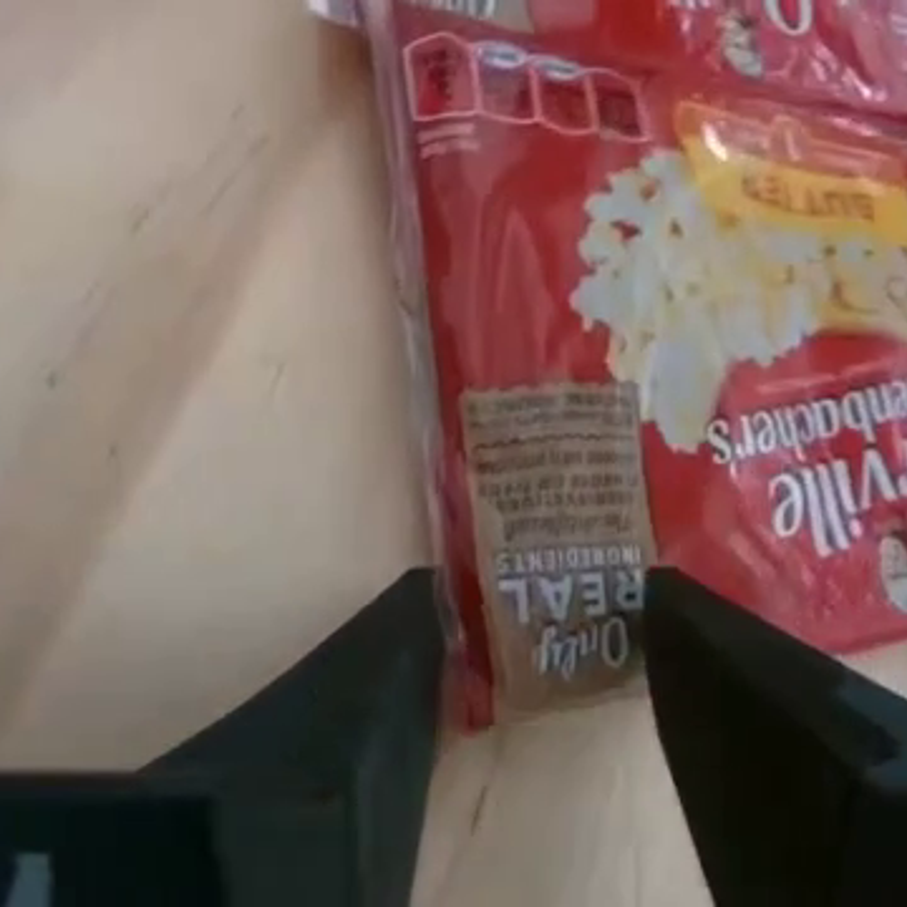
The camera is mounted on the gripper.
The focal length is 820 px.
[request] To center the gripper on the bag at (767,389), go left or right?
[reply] right
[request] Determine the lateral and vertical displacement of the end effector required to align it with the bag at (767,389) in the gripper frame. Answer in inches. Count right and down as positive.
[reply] [1.4, -0.8]
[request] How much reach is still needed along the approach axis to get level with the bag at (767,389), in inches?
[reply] 1.2
